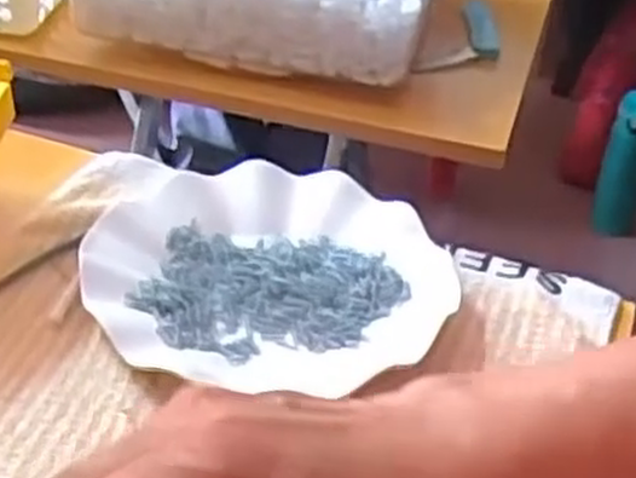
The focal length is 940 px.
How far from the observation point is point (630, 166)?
4.638 feet

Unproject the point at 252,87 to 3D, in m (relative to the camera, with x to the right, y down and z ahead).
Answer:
(-0.049, -0.111, 0.695)

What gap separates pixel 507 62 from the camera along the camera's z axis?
2.518 feet

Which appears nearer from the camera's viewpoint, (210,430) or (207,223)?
(210,430)

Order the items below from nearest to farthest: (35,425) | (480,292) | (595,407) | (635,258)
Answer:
(595,407), (35,425), (480,292), (635,258)

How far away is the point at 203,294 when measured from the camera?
1.571 ft

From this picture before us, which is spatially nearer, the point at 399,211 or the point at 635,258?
the point at 399,211

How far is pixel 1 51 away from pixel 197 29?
169 millimetres

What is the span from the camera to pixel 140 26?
0.70m

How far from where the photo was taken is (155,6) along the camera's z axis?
68.4 cm

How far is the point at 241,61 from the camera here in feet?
2.29

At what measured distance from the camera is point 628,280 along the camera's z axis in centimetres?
147.5

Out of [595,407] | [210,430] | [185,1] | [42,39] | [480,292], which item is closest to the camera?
[210,430]

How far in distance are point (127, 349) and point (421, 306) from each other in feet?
0.49

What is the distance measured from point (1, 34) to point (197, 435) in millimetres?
569

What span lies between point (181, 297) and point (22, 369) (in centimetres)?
8.6

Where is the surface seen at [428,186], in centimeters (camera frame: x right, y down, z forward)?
(16.8, -7.9, 145.7)

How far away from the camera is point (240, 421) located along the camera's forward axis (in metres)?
0.26

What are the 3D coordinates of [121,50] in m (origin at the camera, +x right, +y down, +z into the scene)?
(-0.149, -0.142, 0.706)

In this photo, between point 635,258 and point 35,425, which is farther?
point 635,258

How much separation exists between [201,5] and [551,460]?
461 mm

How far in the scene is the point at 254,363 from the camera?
0.45m

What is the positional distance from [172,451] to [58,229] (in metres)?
0.30
